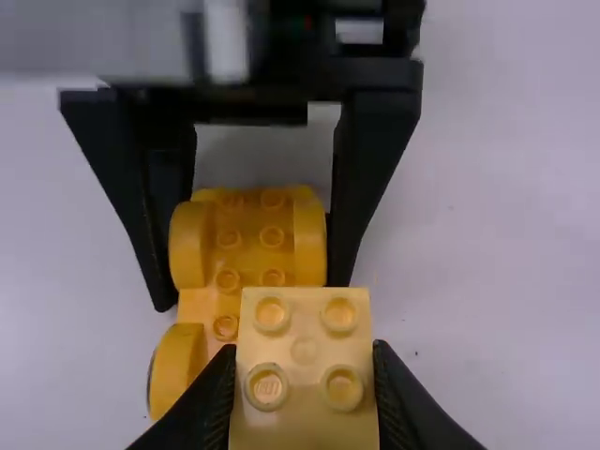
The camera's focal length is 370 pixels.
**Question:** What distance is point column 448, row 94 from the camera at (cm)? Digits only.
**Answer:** 19.8

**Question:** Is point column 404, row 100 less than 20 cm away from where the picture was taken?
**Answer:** yes

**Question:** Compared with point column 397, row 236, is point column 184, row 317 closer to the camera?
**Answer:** yes

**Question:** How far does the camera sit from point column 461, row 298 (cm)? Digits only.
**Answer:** 15.0

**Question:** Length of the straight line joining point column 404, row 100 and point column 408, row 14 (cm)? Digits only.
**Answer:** 2.6

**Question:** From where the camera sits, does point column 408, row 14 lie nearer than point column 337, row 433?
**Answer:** no

